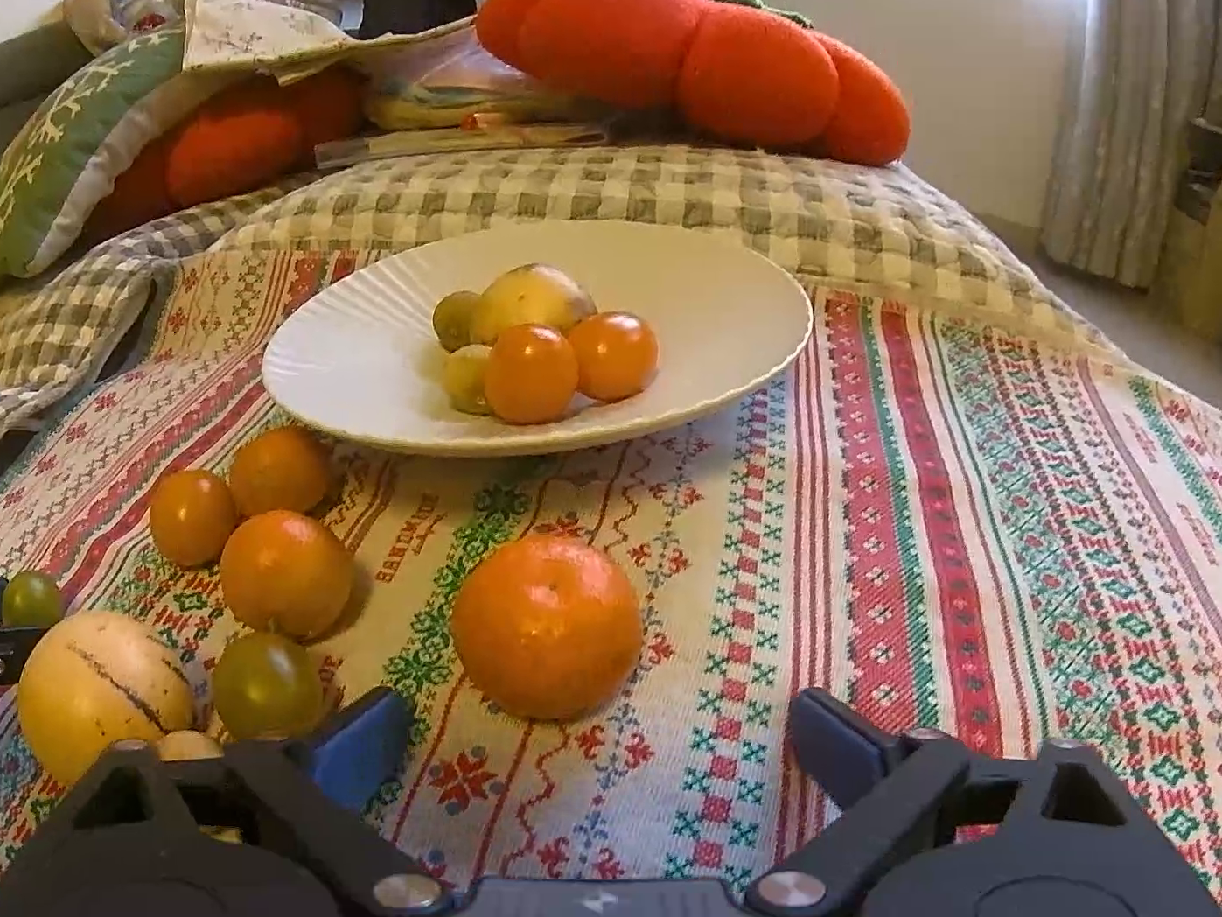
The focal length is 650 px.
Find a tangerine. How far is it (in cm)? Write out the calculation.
Pixel: (547, 616)
Endpoints: (482, 561), (613, 693)
Size in the image = sqrt((613 - 482)**2 + (693 - 561)**2) = 186 px
Real size ~ 4.2 cm
Distance = focal length * real size / size in the image = 650 * 4.2 / 186 = 14.7 cm
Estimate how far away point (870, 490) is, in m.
0.22
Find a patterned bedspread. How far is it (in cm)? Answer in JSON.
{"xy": [974, 525], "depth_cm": 20.6}
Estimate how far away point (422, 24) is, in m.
0.79
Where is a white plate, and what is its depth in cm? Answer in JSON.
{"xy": [357, 359], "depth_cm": 25.0}
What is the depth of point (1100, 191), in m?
1.32
